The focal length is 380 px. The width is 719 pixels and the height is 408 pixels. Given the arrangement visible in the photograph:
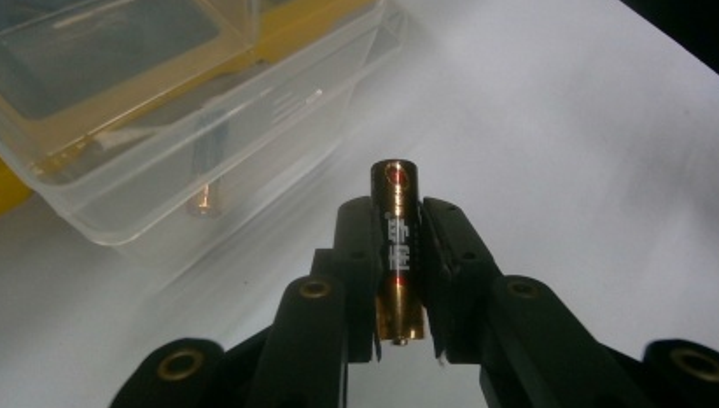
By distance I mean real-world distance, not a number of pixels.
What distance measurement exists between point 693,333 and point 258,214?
0.28 metres

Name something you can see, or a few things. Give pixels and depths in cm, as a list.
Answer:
- battery (396, 233): 8.8 cm

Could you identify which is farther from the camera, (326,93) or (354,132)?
(354,132)

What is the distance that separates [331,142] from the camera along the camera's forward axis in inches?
8.82

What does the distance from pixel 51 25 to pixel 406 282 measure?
222 mm

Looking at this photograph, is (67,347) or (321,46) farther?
(67,347)

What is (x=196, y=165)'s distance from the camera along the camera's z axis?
95 mm

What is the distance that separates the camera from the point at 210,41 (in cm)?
20.1

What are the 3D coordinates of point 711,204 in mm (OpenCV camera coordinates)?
(268, 0, 287)

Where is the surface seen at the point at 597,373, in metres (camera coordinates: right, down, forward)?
(0.031, 0.022, 0.048)

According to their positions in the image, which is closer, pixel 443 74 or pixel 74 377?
pixel 74 377

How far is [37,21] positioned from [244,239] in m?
0.15

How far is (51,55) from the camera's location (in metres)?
0.18

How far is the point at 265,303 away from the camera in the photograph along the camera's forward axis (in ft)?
0.59

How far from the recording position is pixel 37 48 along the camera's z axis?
182 mm

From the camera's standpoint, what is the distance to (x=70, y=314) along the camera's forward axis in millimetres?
157

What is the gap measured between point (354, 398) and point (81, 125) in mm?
174

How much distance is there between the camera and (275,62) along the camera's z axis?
230 mm
